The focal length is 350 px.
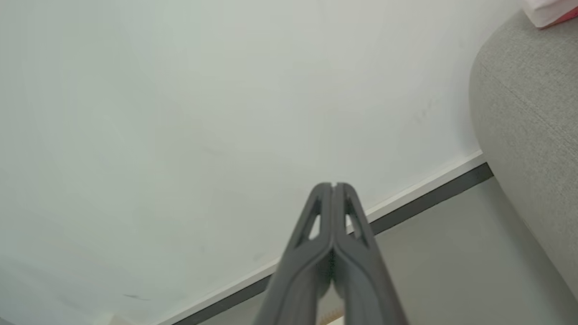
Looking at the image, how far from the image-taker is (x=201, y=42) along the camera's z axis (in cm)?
58.2

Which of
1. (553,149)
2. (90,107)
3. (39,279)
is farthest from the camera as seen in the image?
(39,279)

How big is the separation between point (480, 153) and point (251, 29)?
47.8cm

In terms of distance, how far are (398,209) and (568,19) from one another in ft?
1.639

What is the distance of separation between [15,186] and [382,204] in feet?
2.510

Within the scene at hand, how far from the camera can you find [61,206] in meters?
0.799

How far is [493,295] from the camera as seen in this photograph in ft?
1.687

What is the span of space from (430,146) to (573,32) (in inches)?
15.05

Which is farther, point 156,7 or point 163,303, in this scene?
point 163,303

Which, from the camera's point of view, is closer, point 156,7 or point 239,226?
point 156,7

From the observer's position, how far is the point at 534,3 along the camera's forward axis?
293 mm

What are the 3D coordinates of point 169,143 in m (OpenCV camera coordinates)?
(-0.223, -0.035, 0.691)

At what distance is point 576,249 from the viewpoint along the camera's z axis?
234 mm

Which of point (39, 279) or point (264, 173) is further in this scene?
point (39, 279)

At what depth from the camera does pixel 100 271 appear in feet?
2.985

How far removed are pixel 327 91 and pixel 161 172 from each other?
370 millimetres

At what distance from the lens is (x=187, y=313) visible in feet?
3.147

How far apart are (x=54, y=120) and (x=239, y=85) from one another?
1.151ft

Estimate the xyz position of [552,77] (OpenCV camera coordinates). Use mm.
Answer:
(230, -76, 275)

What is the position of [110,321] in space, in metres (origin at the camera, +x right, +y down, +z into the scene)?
(-0.479, 0.430, 0.982)

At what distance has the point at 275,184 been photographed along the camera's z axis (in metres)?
0.726

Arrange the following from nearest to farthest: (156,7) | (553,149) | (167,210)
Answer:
(553,149) → (156,7) → (167,210)

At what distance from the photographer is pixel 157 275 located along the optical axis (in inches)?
35.60
